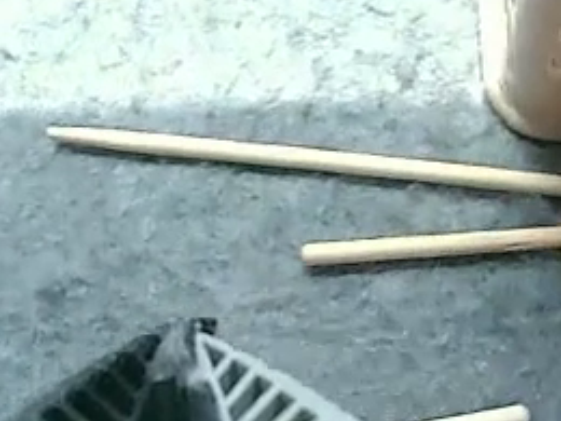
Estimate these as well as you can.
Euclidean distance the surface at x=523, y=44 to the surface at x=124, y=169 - 11 cm
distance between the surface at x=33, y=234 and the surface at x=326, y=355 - 9 cm
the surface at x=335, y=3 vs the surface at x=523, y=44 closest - The surface at x=523, y=44
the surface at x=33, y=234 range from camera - 27 cm
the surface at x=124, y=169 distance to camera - 28 cm
